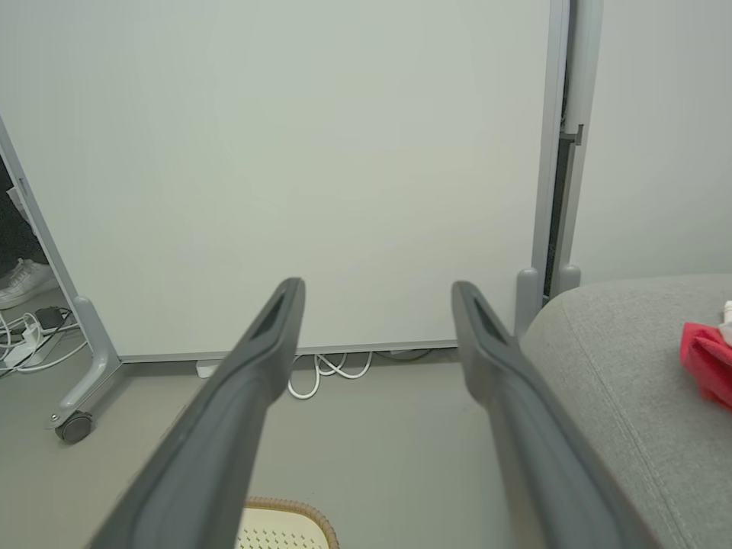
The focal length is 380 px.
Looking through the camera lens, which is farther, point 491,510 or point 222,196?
point 222,196

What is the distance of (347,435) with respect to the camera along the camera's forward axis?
0.71 m

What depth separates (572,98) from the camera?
0.58m

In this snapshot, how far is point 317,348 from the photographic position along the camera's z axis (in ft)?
2.75

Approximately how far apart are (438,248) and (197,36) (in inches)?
21.00

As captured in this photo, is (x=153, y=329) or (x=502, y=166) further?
(x=153, y=329)

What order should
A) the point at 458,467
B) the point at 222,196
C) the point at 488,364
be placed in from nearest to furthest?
the point at 488,364
the point at 458,467
the point at 222,196

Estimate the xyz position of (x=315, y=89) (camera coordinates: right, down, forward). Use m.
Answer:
(-0.082, -0.301, 0.603)

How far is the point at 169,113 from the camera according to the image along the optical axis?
2.101 feet

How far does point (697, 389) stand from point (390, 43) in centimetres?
57.7

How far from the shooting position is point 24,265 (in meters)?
1.50

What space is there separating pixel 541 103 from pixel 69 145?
0.83 m

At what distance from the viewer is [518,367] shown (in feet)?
0.24

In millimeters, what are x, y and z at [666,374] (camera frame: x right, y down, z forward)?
(244, 81, 285)

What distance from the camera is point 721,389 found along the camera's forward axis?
0.759 feet

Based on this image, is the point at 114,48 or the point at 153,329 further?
the point at 153,329

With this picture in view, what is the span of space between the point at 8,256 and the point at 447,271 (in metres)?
1.75

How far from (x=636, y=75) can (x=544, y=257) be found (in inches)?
12.96

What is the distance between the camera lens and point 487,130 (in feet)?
1.99

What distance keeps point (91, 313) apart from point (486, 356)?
100.0 cm

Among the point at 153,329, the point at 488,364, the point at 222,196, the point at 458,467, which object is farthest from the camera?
the point at 153,329

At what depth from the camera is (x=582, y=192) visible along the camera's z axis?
63.8 centimetres

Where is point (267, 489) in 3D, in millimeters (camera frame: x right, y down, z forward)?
(-166, 364, 632)
